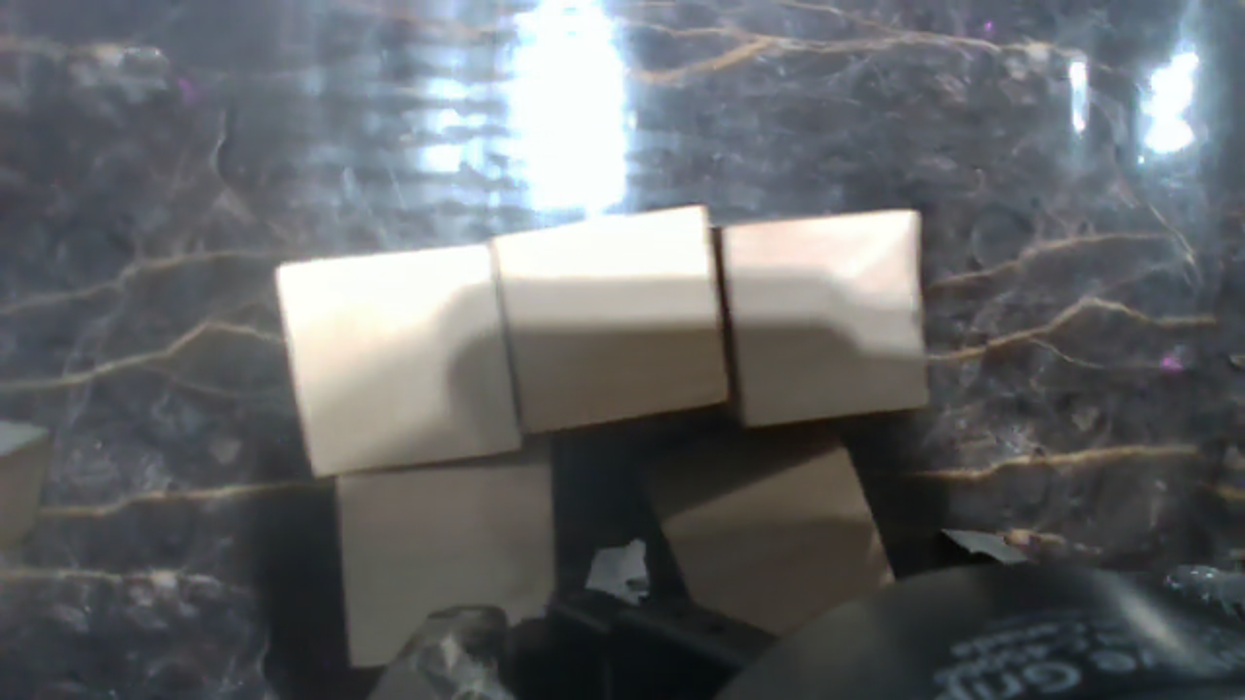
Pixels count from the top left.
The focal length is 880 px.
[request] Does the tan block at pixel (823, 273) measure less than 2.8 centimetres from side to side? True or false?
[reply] False
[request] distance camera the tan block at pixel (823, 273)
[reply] 21.1 centimetres
